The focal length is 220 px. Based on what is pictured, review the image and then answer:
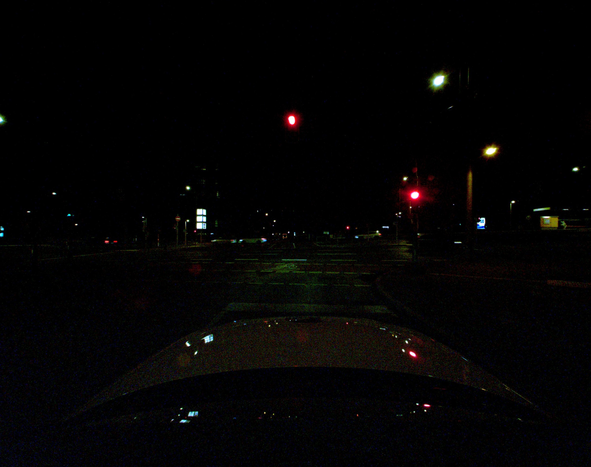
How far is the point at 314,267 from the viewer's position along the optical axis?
33.8ft

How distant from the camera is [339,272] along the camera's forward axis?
358 inches

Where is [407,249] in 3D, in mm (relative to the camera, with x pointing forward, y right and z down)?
(18986, 9243, 1442)

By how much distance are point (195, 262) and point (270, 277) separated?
21.9 feet

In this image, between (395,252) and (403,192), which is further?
(403,192)

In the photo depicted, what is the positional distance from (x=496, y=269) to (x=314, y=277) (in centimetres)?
679

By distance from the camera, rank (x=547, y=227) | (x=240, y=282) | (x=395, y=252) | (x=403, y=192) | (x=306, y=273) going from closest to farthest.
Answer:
(x=240, y=282), (x=306, y=273), (x=395, y=252), (x=547, y=227), (x=403, y=192)

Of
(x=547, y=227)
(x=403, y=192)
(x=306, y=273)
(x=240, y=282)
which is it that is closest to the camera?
(x=240, y=282)

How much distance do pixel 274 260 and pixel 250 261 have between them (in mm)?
1416

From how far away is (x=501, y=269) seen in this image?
810 cm

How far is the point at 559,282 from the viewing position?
19.3 ft

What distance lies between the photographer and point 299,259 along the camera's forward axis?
13.8 metres

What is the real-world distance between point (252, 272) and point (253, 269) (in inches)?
33.7

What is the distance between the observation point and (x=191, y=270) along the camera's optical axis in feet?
31.1

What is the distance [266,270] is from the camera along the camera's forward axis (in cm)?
948

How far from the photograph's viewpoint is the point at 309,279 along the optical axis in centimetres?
765

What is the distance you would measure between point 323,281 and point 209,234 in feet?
174

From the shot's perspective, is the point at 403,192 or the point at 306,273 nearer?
the point at 306,273

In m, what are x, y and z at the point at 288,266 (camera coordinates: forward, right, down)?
(10.45, -0.53, 1.62)

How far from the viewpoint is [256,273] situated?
8.86 metres

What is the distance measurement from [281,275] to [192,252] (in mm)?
15562

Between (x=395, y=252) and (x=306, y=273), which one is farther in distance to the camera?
(x=395, y=252)

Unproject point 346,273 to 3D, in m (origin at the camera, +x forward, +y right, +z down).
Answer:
(8.81, 1.87, 1.61)
